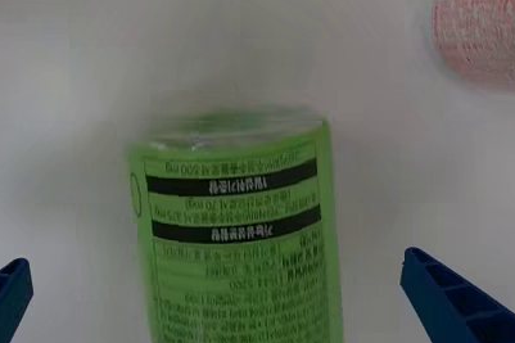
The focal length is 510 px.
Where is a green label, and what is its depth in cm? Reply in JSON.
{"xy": [245, 301], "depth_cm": 13.4}
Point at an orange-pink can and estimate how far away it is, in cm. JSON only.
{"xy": [489, 26], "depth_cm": 14.9}
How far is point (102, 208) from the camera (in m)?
0.192
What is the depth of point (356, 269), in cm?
20.5
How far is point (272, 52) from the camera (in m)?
0.189
